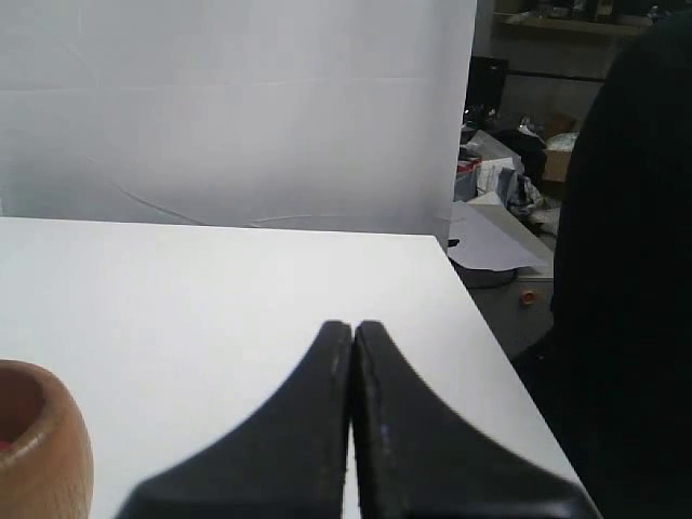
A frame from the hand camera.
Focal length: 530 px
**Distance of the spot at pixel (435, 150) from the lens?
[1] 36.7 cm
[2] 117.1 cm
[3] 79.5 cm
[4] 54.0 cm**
[3]

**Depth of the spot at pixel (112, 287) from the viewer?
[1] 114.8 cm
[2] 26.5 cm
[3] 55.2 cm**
[3]

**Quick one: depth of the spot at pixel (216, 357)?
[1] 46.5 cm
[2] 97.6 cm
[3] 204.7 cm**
[1]

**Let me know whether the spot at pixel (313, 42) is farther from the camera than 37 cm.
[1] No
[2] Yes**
[2]

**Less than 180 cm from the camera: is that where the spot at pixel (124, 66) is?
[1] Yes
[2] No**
[1]

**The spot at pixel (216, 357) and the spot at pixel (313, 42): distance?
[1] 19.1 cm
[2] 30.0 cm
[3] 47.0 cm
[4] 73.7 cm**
[3]

